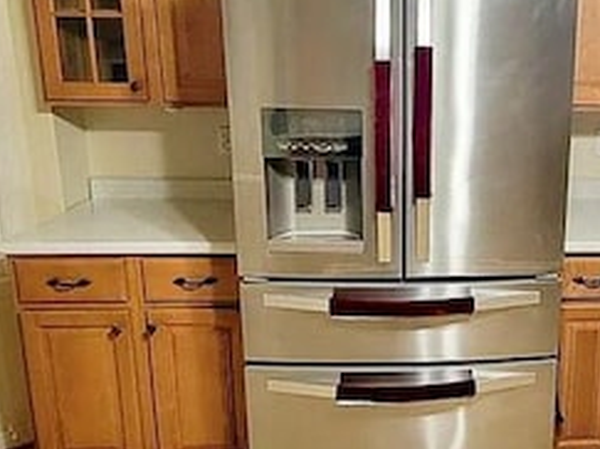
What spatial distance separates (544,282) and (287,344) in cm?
70

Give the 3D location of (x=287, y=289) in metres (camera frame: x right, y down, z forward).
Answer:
(-0.02, 0.17, 2.01)

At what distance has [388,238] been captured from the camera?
1.88m

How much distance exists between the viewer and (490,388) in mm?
1968

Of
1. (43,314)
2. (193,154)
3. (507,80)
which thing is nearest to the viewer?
(507,80)

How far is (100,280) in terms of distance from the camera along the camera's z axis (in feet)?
7.66

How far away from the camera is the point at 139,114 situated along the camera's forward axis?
2.83 metres

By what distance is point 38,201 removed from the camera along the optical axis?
2776 mm

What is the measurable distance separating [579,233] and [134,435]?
4.92 ft

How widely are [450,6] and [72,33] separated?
4.35ft

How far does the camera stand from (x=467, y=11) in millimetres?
1702

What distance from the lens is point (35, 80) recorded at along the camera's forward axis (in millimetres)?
2693

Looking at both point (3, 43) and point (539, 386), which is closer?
point (539, 386)

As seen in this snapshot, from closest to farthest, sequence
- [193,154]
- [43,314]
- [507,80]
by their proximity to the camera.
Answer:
[507,80] → [43,314] → [193,154]

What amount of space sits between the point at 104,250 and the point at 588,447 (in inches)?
63.1

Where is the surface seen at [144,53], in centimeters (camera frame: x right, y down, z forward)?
(-46, -53, 249)

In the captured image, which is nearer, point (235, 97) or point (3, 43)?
point (235, 97)

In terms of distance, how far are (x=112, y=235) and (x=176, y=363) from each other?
425mm

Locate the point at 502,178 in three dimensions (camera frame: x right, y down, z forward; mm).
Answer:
(504, -114, 1816)

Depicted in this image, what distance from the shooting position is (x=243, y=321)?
2.07m

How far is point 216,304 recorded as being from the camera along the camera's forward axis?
2309mm

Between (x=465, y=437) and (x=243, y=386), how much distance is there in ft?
2.31

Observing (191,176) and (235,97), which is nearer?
(235,97)
